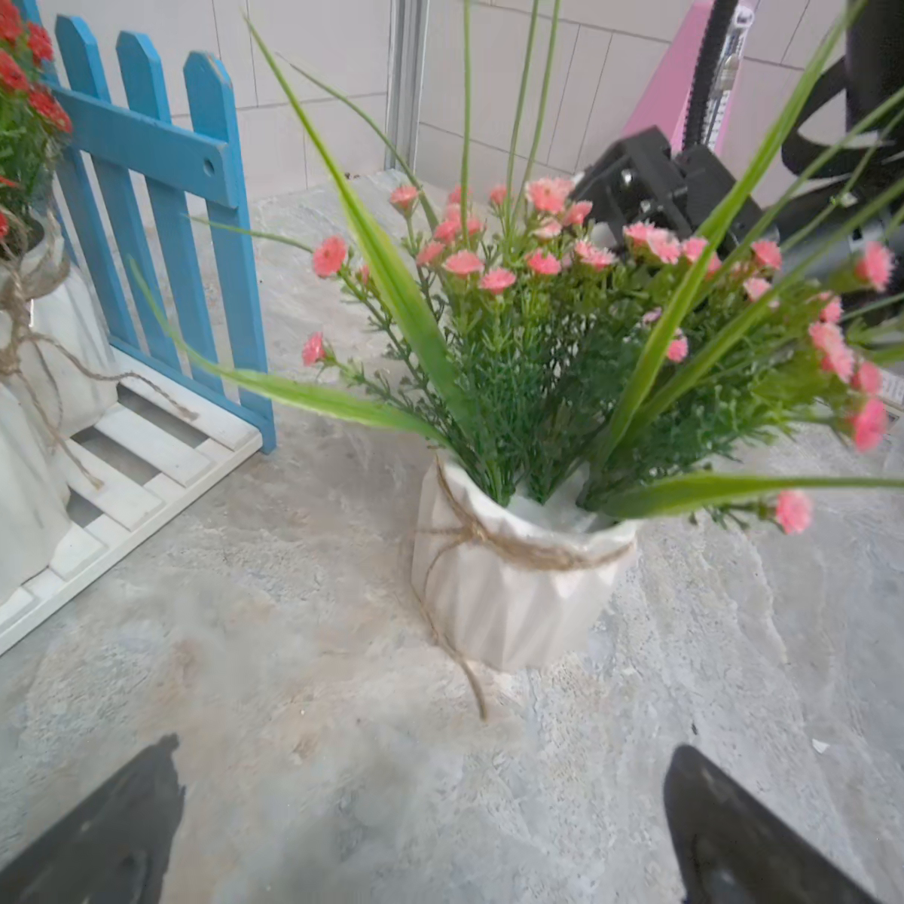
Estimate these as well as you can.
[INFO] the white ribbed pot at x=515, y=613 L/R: right
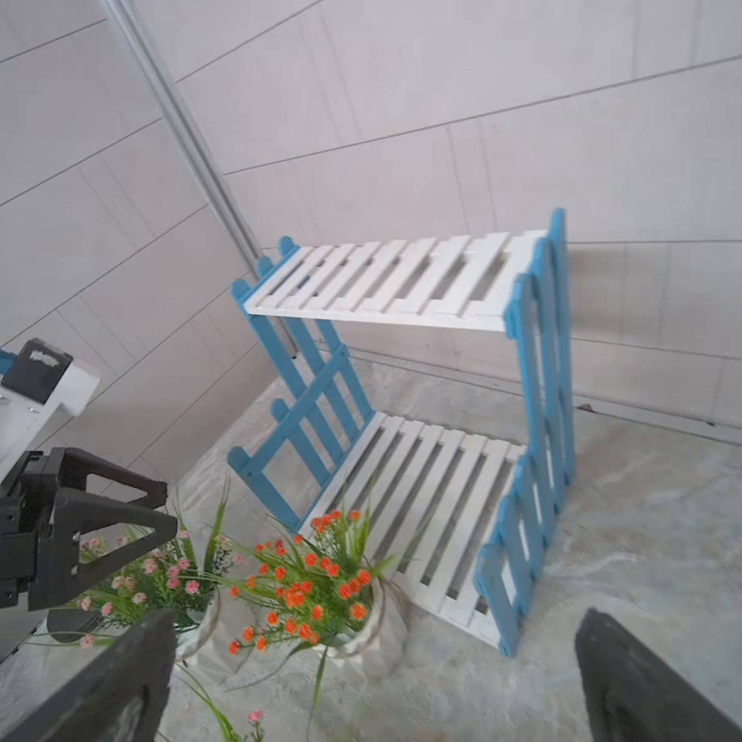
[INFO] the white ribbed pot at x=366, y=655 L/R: left
